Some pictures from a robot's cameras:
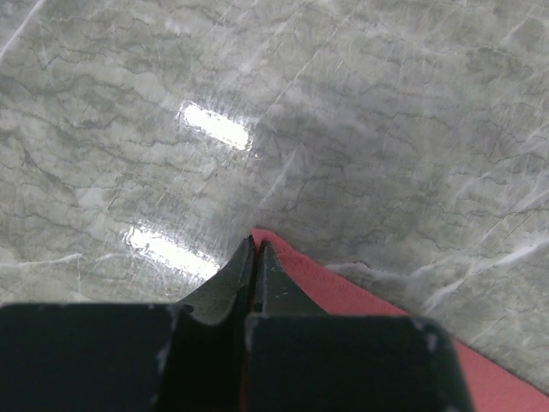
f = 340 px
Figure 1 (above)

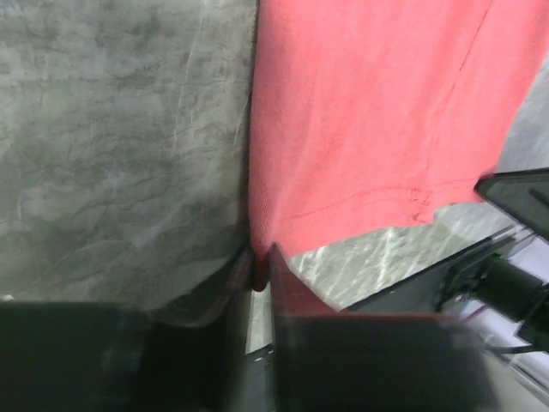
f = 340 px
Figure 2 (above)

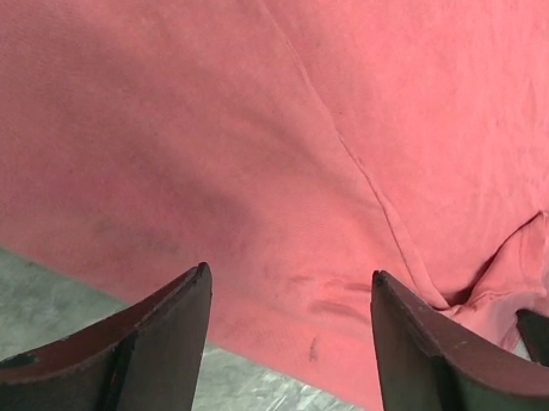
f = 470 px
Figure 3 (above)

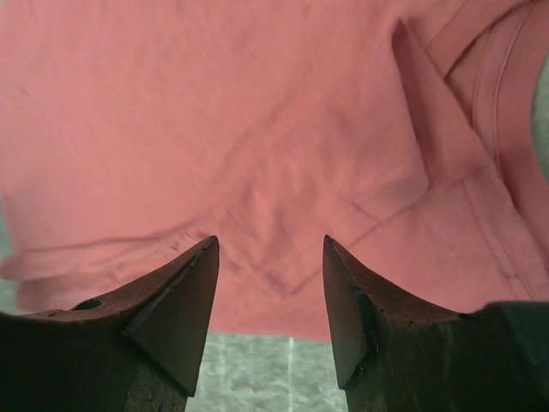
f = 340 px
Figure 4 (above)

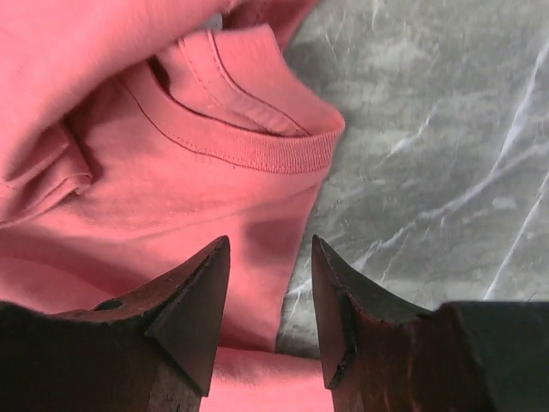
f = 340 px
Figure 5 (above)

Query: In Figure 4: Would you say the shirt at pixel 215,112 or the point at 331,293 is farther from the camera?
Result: the shirt at pixel 215,112
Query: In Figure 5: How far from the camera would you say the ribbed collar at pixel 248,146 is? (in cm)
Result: 14 centimetres
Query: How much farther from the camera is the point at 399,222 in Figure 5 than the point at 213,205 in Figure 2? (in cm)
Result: 2 centimetres
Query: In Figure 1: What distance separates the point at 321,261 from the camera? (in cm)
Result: 16 centimetres
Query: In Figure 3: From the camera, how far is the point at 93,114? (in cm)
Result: 17 centimetres
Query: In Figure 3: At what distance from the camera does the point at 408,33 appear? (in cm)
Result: 24 centimetres
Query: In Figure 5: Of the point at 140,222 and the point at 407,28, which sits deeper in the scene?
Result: the point at 140,222
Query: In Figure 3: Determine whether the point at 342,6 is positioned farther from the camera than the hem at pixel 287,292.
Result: no
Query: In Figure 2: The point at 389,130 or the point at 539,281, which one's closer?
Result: the point at 389,130
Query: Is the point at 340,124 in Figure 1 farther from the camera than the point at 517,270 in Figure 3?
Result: no
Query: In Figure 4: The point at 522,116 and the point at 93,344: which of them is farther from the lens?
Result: the point at 522,116
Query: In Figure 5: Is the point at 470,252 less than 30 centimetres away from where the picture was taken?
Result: yes
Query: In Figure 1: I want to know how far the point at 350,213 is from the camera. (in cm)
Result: 15 centimetres
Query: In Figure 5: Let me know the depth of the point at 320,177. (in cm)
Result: 14 centimetres
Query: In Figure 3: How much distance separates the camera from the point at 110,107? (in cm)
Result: 17 centimetres
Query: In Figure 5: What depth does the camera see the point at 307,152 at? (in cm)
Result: 14 centimetres
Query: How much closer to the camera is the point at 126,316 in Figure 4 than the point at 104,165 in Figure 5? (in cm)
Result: 9 centimetres
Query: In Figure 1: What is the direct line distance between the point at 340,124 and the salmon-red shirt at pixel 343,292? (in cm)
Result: 8 centimetres
